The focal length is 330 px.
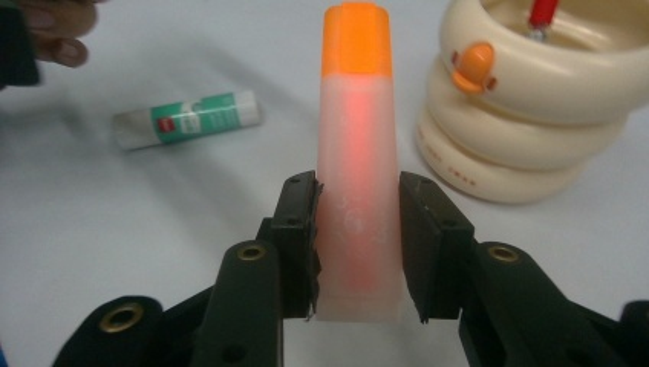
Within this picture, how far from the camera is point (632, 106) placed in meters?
0.14

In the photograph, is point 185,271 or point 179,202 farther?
point 179,202

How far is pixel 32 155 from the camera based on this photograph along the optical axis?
23.7 centimetres

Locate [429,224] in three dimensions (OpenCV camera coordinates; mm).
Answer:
(23, 9, 74)

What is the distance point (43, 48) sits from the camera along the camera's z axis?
0.570ft

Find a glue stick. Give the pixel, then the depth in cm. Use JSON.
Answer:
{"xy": [187, 118], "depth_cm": 22.5}

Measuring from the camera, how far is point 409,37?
0.31 metres

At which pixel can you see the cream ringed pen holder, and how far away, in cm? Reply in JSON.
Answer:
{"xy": [536, 115], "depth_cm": 14.5}

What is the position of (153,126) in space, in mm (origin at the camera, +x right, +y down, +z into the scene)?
(-114, -38, 222)

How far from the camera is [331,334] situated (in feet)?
0.54

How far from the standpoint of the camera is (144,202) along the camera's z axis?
0.21 meters

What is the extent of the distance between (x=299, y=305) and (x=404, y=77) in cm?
24.4

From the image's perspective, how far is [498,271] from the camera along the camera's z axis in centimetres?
6.4

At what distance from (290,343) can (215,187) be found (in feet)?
0.35

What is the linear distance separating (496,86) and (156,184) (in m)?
0.20

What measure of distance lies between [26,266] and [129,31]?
0.813 feet

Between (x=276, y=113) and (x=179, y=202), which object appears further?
(x=276, y=113)

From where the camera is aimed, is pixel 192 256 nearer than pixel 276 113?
Yes

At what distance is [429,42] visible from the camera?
308 millimetres
